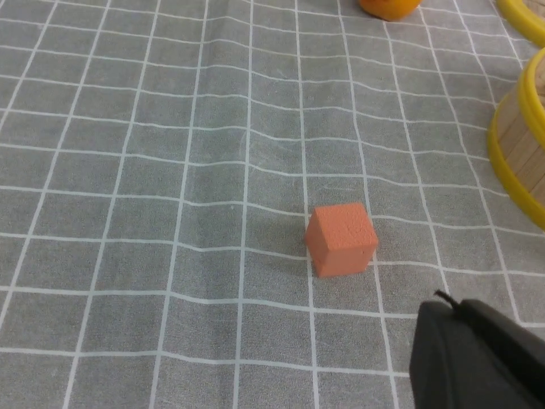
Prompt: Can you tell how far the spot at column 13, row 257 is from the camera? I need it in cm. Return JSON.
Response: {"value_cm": 33}

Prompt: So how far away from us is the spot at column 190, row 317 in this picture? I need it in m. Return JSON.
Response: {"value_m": 0.32}

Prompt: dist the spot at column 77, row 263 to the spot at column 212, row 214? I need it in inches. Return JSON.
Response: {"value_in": 4}

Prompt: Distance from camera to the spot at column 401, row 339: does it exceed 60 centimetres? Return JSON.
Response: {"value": false}

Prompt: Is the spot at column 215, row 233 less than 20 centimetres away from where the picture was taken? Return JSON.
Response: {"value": false}

